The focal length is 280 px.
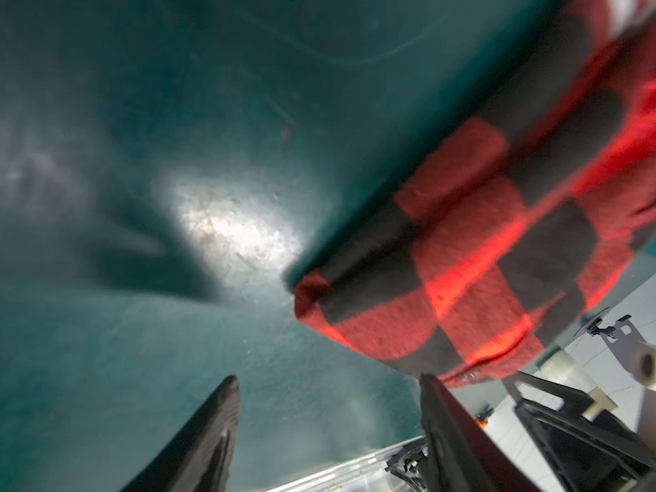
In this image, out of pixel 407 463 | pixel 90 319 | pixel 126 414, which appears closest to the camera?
pixel 90 319

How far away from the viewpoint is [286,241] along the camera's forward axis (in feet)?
0.331

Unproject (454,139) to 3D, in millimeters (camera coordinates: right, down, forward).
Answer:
(45, -36, 97)

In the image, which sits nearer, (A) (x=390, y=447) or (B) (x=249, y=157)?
(B) (x=249, y=157)

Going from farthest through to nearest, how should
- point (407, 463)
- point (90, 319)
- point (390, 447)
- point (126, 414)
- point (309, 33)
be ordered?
point (407, 463)
point (390, 447)
point (126, 414)
point (90, 319)
point (309, 33)

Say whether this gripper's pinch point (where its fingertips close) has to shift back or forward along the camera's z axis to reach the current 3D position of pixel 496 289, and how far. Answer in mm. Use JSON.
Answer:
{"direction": "forward", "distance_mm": 34}

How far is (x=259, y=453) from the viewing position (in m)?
0.212

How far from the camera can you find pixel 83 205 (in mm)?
68

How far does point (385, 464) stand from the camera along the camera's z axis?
1.589ft

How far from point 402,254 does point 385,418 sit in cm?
27.0

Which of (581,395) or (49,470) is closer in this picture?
(49,470)

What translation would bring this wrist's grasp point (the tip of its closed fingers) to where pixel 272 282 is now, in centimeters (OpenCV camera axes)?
(-2.2, -3.5, 1.5)

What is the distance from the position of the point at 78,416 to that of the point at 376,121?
0.152 m

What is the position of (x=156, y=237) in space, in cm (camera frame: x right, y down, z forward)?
(-4.9, -0.2, 8.0)

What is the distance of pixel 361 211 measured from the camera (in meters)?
0.108

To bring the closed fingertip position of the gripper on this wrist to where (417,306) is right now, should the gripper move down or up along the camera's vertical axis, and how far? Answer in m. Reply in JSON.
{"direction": "up", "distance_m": 0.027}

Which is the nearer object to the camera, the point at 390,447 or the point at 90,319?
the point at 90,319

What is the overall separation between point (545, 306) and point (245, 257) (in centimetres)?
14.9

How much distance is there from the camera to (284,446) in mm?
224

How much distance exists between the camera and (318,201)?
0.096 meters

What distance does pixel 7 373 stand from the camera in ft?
0.283

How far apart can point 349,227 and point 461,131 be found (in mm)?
52

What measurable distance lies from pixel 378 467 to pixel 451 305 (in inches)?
18.65

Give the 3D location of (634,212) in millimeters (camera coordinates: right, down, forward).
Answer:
(148, -15, 131)

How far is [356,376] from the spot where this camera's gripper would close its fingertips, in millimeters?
116

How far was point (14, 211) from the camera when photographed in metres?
0.063

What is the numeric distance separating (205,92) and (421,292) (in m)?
0.089
